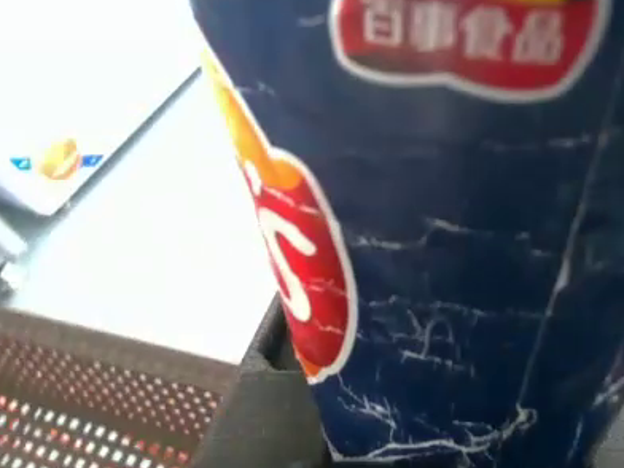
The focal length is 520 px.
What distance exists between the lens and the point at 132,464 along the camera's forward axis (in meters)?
0.367

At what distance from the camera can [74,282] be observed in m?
1.330

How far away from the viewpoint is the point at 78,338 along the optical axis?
1.136 ft

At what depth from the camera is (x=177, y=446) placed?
14.31 inches

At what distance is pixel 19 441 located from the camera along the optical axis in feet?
1.300

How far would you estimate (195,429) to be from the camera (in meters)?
0.341

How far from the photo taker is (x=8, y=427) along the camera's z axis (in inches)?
15.96

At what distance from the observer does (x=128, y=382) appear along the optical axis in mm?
341
